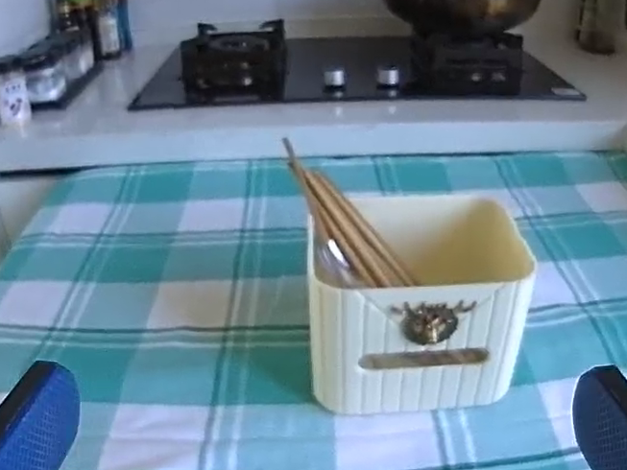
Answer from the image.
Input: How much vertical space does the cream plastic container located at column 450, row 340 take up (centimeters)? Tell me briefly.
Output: It stands 12.0 centimetres high.
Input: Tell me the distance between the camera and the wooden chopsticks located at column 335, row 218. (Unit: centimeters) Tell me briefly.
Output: The depth is 47.5 centimetres.
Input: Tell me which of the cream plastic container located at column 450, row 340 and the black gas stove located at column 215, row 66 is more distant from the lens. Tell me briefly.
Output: The black gas stove sits farther back.
